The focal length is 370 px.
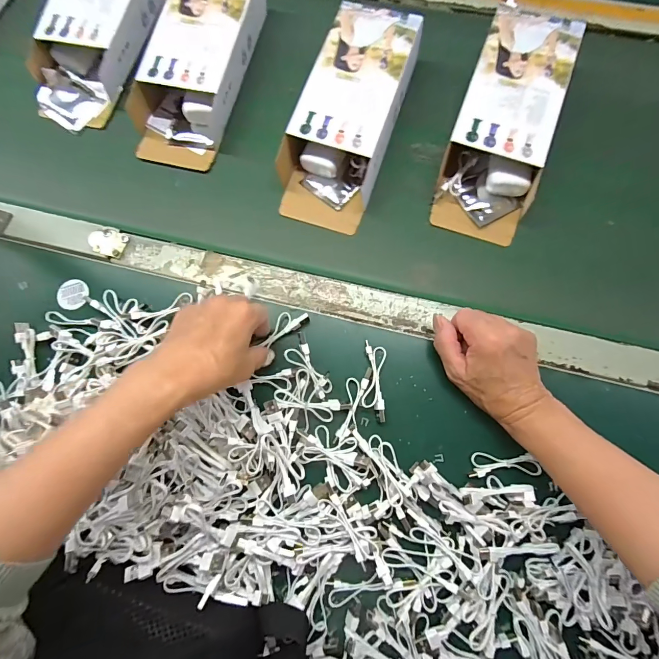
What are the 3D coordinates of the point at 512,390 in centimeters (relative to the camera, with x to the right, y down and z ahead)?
(16.2, 5.5, 32.7)

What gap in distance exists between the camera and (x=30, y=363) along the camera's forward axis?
378mm

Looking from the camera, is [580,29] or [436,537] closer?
[436,537]

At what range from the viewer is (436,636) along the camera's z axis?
308 millimetres

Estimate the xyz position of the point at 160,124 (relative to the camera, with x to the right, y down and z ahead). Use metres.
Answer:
(-0.212, -0.254, 0.461)

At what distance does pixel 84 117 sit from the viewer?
46.5cm

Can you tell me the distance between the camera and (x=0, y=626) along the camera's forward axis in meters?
0.21

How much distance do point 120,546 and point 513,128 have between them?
547 millimetres

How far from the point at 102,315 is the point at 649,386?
1.848 feet

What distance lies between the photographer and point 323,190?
435mm

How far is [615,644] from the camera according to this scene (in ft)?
1.00

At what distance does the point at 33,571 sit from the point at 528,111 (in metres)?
0.58

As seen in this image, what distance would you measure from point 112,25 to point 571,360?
2.080ft

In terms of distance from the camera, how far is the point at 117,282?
40.7 centimetres

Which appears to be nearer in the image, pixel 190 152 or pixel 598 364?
pixel 598 364

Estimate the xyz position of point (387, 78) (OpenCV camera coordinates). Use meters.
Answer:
(0.063, -0.273, 0.409)

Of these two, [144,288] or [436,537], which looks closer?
[436,537]

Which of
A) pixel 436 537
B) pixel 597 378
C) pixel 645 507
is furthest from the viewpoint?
pixel 597 378

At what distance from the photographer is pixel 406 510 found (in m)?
0.34

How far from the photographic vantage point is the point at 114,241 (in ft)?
1.38

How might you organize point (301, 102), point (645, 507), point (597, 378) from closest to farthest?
point (645, 507)
point (597, 378)
point (301, 102)

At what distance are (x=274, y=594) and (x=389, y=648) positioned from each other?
0.11m

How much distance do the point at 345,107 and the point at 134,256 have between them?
0.942 feet
